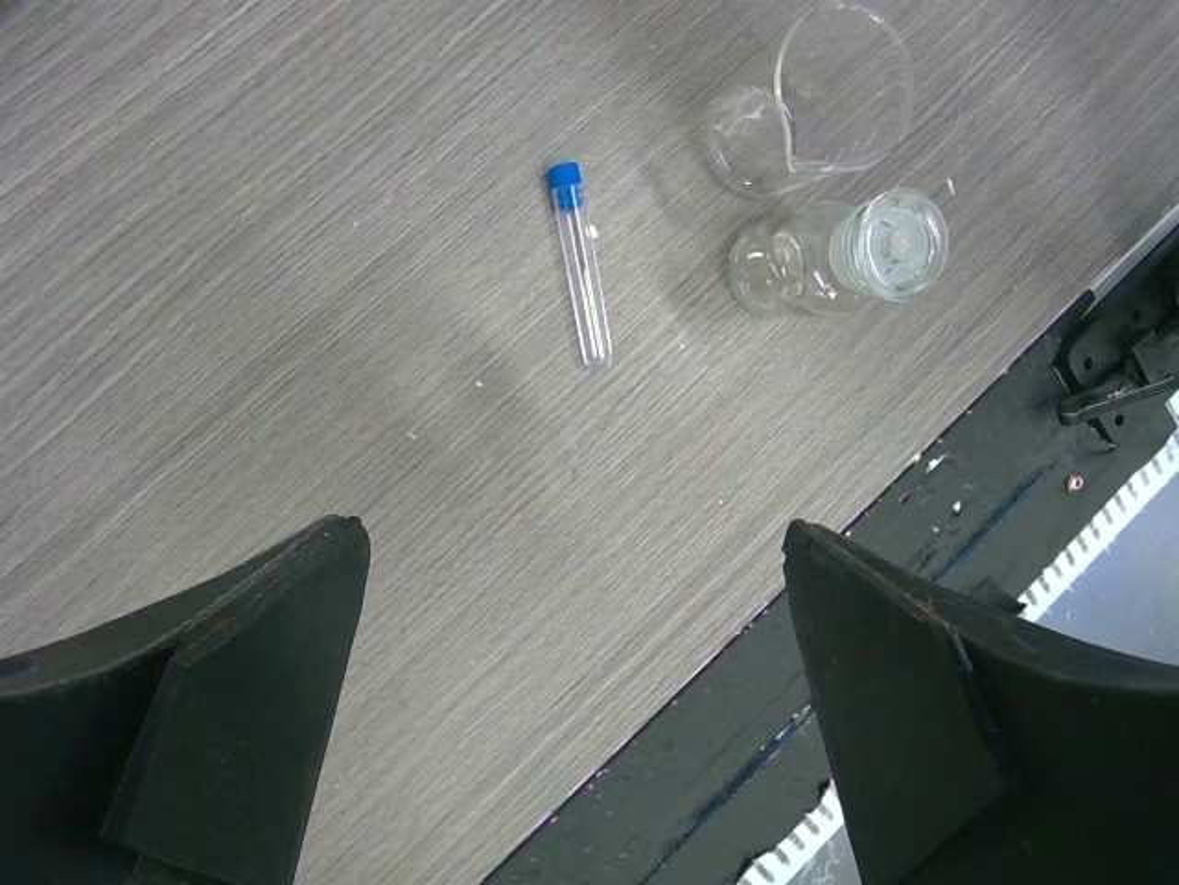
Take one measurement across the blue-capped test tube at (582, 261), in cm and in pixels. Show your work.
Real size ≈ 8.5 cm
Edge pixels: (563, 162), (603, 369)
Size in pixels = √((603 − 563)² + (369 − 162)²) = 211 px
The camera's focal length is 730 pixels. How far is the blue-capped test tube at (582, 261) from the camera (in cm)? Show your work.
Distance = focal length × real size ÷ size in pixels = 730 × 8.5 ÷ 211 = 29.4 cm
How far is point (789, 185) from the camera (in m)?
0.32
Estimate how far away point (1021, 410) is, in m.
0.38
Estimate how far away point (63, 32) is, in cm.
24.6
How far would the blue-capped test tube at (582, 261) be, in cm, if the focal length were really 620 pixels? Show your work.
Distance = focal length × real size ÷ size in pixels = 620 × 8.5 ÷ 211 = 25.0 cm
